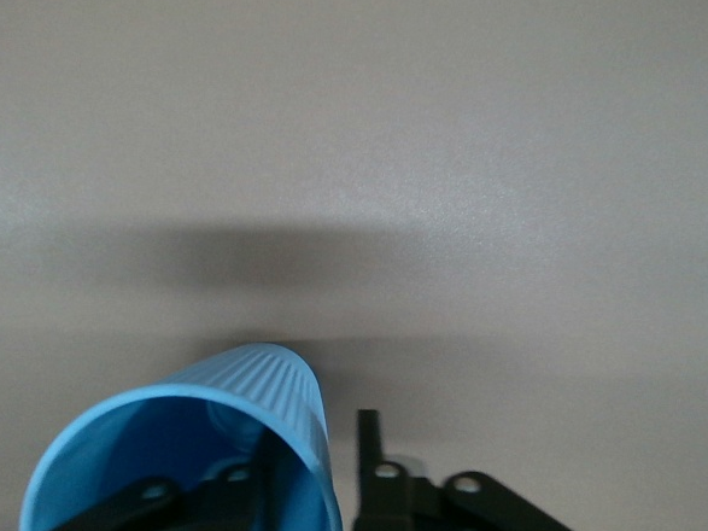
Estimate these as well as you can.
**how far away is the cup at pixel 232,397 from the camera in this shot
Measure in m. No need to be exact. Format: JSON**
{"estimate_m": 0.13}

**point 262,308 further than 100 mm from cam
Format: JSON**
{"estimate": true}

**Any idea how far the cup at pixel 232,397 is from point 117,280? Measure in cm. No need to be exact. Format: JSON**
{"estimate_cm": 13}

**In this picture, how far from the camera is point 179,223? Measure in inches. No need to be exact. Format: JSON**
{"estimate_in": 9}

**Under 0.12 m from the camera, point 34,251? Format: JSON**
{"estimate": false}

